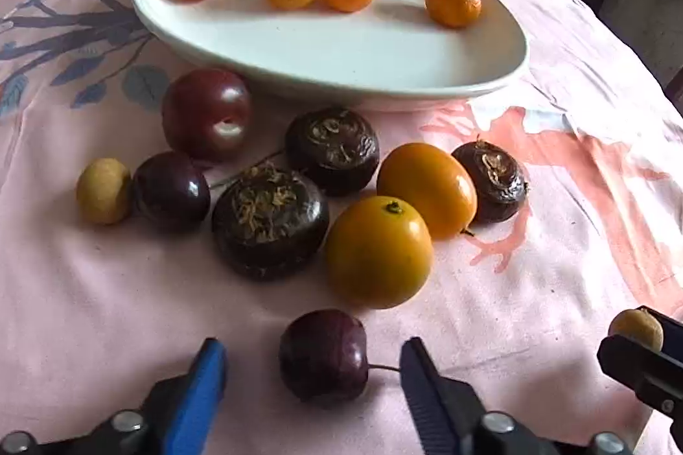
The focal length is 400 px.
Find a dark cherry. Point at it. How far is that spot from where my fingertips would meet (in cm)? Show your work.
Where the fingertips would meet: pixel (310, 347), depth ≈ 13.1 cm
Dark cherry: pixel (323, 354), depth ≈ 10.7 cm
Ahead = object depth − fingertip depth = 10.7 − 13.1 = -2.4 cm
Right of the fingertips ≈ 0.4 cm
Down from the fingertips ≈ -0.4 cm
Distance = √(ahead² + right² + down²) = √((-2.4)² + 0.4² + (-0.4)²) = 2.5 cm
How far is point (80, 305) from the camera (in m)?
0.124
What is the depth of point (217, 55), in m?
0.148
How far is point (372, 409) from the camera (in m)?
0.121
